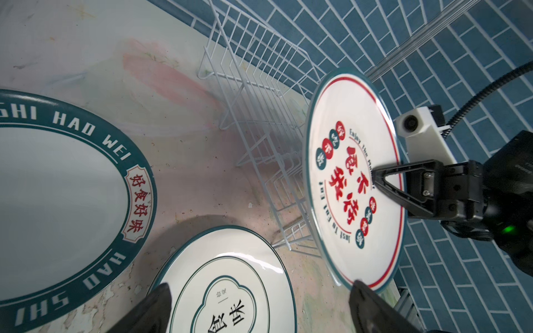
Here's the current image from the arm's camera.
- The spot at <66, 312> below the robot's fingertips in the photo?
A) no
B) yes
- B) yes
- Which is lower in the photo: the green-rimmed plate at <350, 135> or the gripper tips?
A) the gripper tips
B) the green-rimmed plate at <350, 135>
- A) the gripper tips
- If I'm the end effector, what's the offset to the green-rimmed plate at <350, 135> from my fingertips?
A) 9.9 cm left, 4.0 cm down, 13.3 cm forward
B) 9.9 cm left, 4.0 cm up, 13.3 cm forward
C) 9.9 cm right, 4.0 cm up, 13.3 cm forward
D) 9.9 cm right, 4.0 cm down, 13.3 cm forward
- C) 9.9 cm right, 4.0 cm up, 13.3 cm forward
